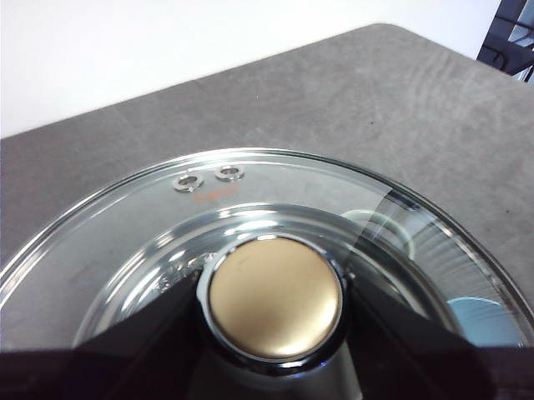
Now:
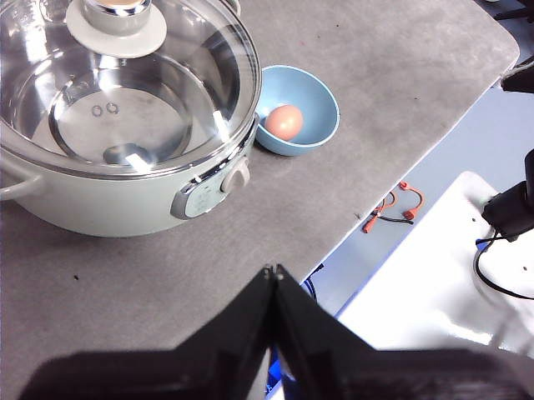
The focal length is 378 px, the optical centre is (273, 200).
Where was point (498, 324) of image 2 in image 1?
out of view
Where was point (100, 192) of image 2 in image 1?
out of view
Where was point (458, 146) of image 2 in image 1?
out of view
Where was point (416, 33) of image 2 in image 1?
out of view
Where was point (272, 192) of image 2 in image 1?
out of view
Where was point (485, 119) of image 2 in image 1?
out of view
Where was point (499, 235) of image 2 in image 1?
out of view
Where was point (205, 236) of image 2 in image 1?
out of view
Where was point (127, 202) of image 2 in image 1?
out of view
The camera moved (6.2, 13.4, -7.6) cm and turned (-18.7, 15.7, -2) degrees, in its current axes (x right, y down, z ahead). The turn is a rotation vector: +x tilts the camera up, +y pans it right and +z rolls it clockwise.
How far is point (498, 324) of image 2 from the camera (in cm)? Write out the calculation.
Match in image 1: out of view, so can't triangulate
Estimated depth ≈ 46.7 cm
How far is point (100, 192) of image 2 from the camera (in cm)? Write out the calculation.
Match in image 1: out of view, so can't triangulate
Estimated depth ≈ 27.9 cm
